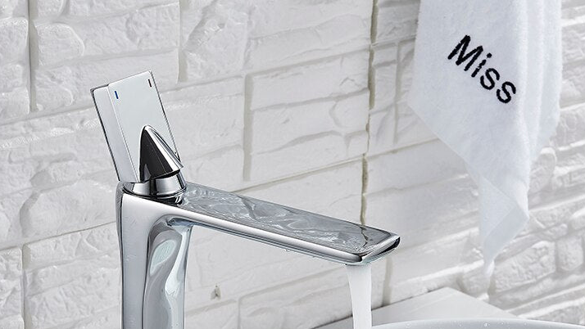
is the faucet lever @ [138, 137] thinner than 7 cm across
Yes.

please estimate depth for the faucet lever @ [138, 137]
Around 110.7 cm.

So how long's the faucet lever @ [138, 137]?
Around 7.9 cm.

